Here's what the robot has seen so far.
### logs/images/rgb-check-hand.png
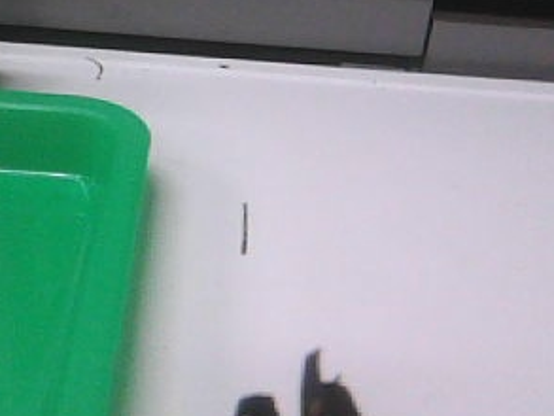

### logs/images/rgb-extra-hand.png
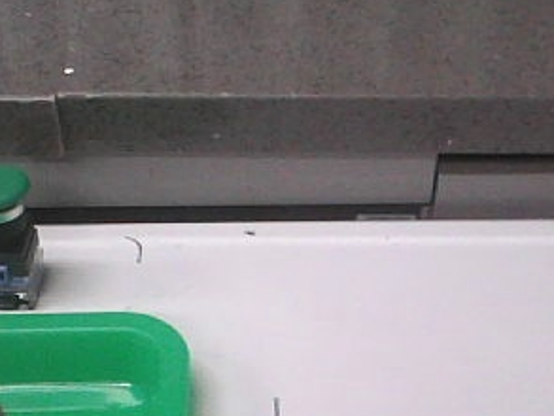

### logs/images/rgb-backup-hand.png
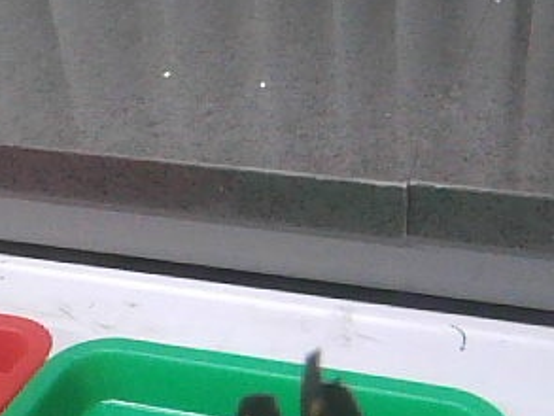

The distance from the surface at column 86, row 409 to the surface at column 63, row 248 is 192 millimetres.
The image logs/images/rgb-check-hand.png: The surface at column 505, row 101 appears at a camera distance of 520 millimetres.
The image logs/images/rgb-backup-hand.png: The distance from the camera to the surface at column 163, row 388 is 531 millimetres.
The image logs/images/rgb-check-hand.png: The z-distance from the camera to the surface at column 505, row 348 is 348 millimetres.
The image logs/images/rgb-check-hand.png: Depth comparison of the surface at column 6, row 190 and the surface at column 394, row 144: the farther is the surface at column 394, row 144.
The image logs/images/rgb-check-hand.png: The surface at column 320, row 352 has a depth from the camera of 338 millimetres.
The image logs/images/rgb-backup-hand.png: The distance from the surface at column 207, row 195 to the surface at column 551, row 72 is 307 millimetres.
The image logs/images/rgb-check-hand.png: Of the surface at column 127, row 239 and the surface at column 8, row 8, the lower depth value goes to the surface at column 127, row 239.
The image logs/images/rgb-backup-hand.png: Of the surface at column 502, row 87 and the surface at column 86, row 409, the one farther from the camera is the surface at column 502, row 87.
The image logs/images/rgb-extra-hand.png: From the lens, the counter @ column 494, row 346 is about 503 millimetres away.
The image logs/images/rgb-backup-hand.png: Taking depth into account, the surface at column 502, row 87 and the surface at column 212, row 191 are 249 millimetres apart.
